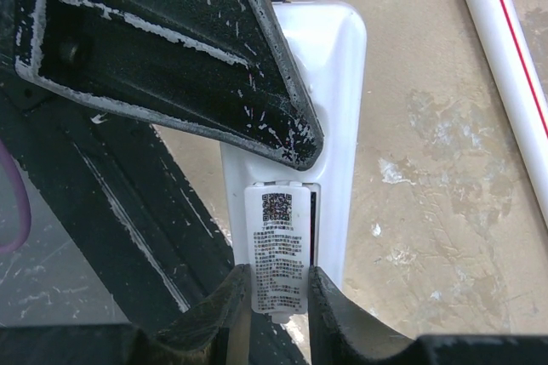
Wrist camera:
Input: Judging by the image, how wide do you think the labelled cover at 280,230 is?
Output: 24 mm
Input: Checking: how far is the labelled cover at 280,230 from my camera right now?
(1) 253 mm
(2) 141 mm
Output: (2)
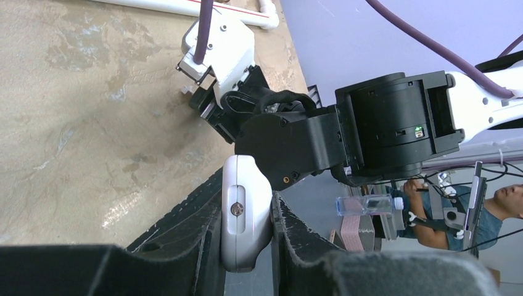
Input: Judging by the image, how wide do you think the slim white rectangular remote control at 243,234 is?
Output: 21 mm
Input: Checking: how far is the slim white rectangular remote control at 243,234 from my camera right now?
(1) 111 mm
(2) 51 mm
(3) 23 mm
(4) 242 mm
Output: (1)
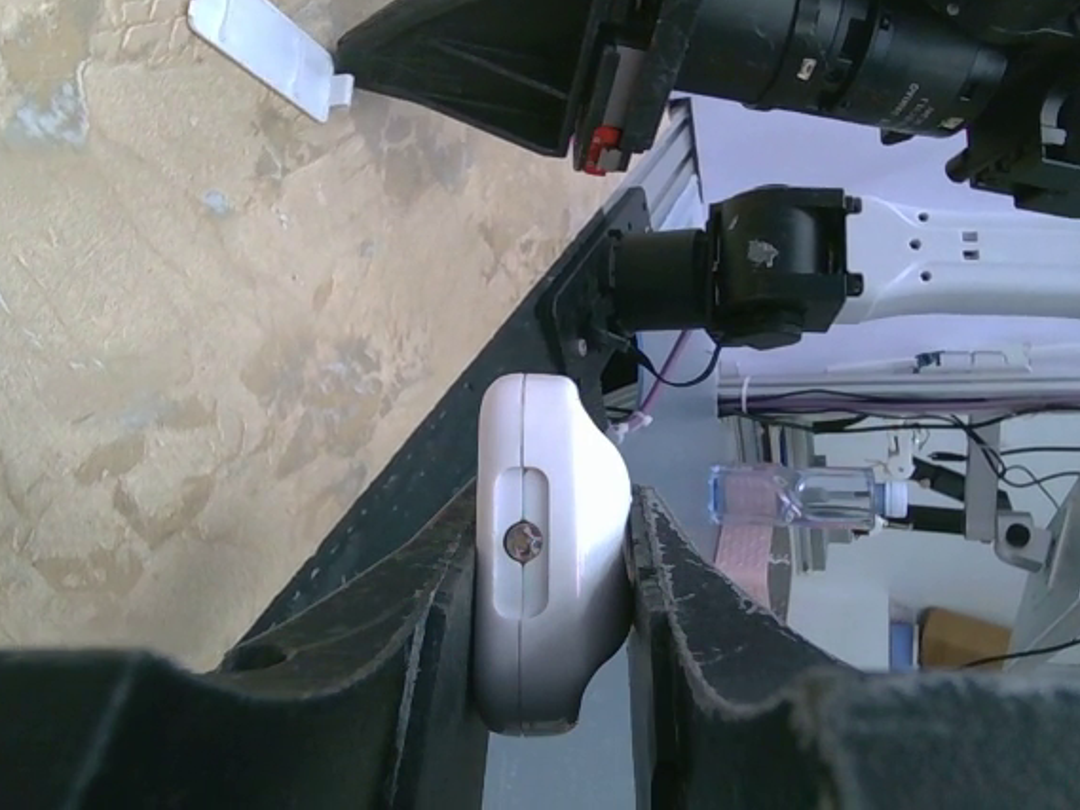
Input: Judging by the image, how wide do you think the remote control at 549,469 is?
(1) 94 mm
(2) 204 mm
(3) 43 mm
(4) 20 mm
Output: (4)
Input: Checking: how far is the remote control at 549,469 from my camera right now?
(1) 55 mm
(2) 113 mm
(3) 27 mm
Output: (2)
